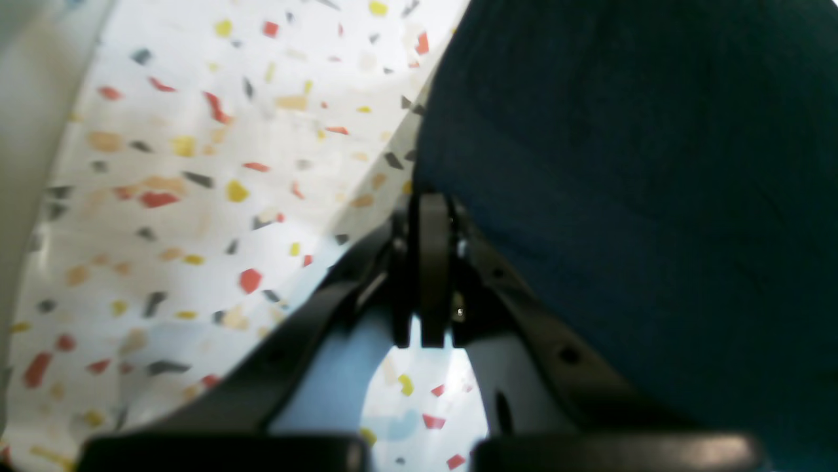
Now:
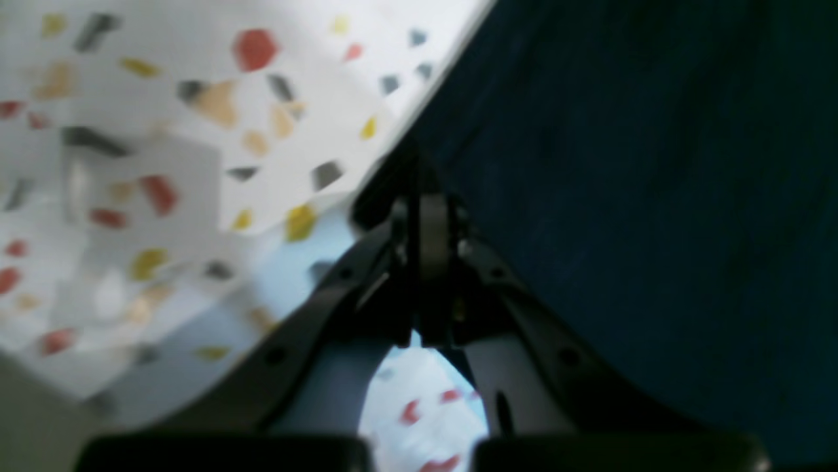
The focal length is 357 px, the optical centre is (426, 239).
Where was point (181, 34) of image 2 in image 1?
[218, 286]
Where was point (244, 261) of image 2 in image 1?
hidden
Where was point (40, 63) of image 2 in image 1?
[144, 330]
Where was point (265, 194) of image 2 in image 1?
hidden
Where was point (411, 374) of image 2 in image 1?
[419, 455]
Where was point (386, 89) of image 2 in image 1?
hidden
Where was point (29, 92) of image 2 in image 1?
[139, 349]
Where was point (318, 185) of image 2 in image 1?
hidden
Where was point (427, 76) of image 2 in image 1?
hidden
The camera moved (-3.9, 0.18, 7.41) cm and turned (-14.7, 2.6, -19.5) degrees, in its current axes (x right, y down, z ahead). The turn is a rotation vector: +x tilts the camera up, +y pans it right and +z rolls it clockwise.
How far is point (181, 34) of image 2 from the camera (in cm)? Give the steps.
Match in image 1: (218, 286)
Lens distortion: small
Corrected for the turn = (218, 286) rotated by (14.7, -2.6, 19.5) degrees = (202, 116)
Shift in y = 116 − 34 = 82 px
Pixels from centre = 116 − 239 = -123 px
Depth = (focal length × move down − pixels from centre × move ahead) ÷ shift = (357 × 0.18 − (-123) × 7.41) ÷ 82 = (64.26 − (-911.43)) ÷ 82 = 975.69 ÷ 82 = 11.9 cm
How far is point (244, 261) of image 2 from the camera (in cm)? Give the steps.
Match in image 1: hidden, so can't triangulate
Depth by eye ≈ 13.1 cm
